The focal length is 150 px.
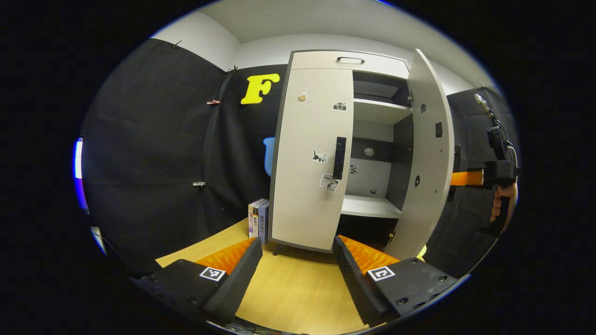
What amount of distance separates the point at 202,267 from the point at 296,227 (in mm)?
519

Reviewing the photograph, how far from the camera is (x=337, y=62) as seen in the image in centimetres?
43.9

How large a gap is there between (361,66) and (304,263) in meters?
0.998

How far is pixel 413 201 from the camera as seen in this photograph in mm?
364

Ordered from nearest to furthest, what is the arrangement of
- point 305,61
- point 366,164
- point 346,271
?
point 346,271 < point 305,61 < point 366,164

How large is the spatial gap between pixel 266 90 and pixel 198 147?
27.57 inches

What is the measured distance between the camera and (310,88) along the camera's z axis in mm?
479

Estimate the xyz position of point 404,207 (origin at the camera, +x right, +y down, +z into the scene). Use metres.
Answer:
(0.390, 0.155, 0.418)

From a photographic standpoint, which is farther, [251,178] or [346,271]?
[251,178]

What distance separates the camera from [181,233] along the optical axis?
30.66 inches

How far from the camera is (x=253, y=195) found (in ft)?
3.376

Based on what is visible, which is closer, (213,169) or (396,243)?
(396,243)

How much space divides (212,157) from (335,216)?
979 mm

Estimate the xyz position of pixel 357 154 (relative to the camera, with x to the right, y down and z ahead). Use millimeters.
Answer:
(312, -88, 715)

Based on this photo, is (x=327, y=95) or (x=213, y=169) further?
(x=213, y=169)

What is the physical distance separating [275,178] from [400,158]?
0.548m

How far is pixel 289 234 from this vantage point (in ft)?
1.834

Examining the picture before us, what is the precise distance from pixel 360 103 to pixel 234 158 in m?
0.901

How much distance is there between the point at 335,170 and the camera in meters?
0.447

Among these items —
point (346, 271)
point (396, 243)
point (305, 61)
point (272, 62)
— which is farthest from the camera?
point (272, 62)

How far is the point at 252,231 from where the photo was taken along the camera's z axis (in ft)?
2.331

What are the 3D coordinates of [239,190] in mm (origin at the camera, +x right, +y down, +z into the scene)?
(-430, 179, 1041)

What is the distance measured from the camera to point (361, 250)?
10.4 cm
